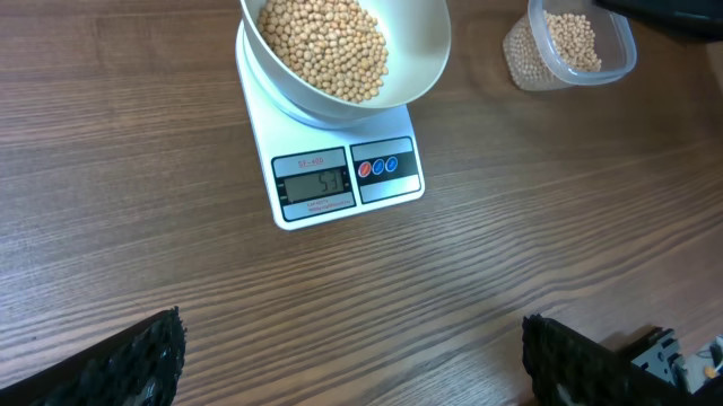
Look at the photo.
- I need to line up with the display. How far sideways?
[1] left by 3.5 centimetres
[2] right by 3.5 centimetres
- 1
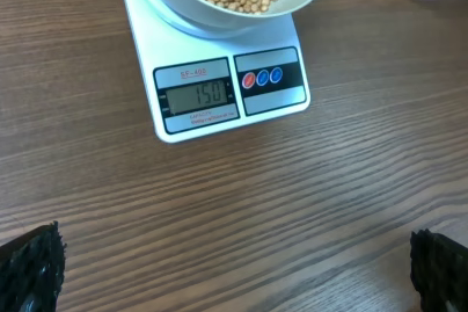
- I need to line up with the display. How far sideways?
[1] left by 3.5 centimetres
[2] right by 3.5 centimetres
- 1
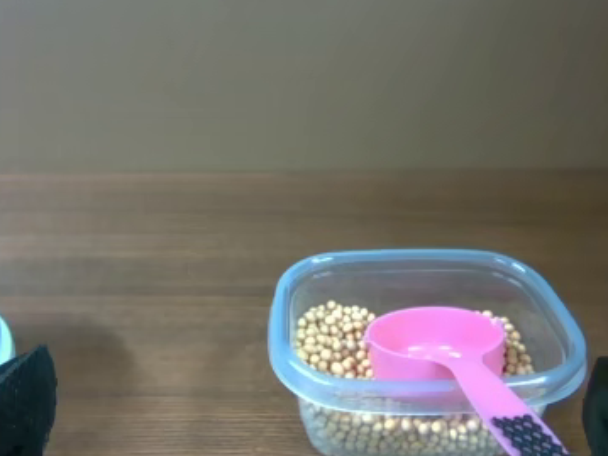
- I need to line up with the pink scoop. How far sideways?
[1] left by 6.3 centimetres
[2] right by 6.3 centimetres
- 2
